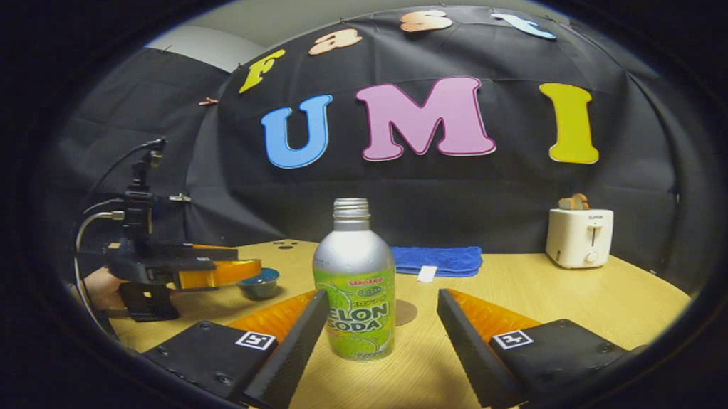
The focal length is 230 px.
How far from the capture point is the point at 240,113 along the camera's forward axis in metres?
0.94

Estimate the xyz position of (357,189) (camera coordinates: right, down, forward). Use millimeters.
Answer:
(-24, -60, 808)

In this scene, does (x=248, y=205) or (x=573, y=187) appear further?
(x=248, y=205)

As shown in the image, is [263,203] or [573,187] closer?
[573,187]

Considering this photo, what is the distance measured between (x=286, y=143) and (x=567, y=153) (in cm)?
106.3

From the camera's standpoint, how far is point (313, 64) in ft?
2.54

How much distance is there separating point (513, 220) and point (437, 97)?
537 mm

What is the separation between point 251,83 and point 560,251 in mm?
1477

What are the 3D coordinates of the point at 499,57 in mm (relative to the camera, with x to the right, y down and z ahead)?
(465, -609, 539)

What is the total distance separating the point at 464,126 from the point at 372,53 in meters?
0.48

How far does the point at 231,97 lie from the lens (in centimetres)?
94.9

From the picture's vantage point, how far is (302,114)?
0.82 m

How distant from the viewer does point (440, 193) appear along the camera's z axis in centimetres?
71.5

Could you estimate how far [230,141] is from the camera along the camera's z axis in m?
0.98

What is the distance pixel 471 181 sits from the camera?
0.67 meters

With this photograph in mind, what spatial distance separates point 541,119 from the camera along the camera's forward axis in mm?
539

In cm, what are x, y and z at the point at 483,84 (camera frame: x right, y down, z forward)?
(38.8, -46.5, 58.9)

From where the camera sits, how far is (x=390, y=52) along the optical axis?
2.194 feet

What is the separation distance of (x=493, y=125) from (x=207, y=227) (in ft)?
4.50

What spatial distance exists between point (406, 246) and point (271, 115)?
83.6cm

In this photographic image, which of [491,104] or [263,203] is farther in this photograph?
[263,203]
